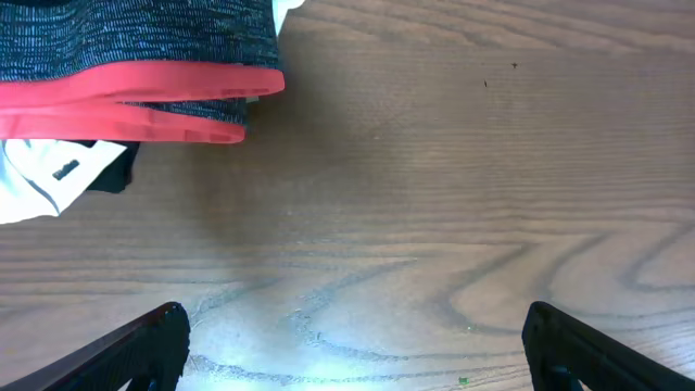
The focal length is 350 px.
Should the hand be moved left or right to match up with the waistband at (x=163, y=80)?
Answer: Left.
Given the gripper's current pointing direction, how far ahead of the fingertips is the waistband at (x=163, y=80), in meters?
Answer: About 0.076 meters.
